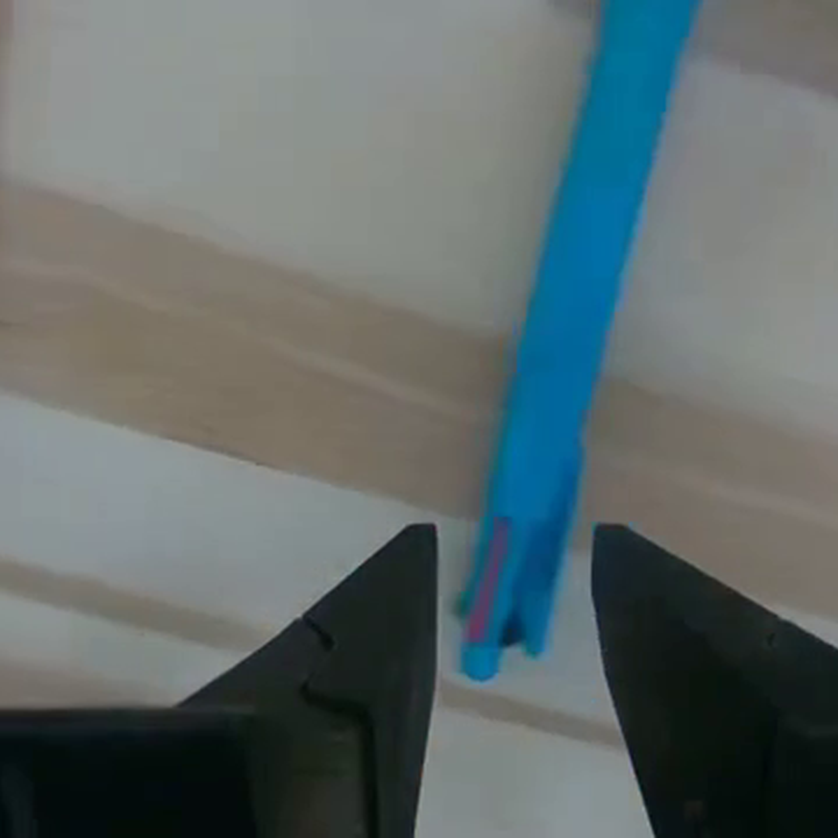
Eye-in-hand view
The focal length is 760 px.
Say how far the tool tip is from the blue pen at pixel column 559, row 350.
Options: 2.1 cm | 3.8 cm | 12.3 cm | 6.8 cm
3.8 cm
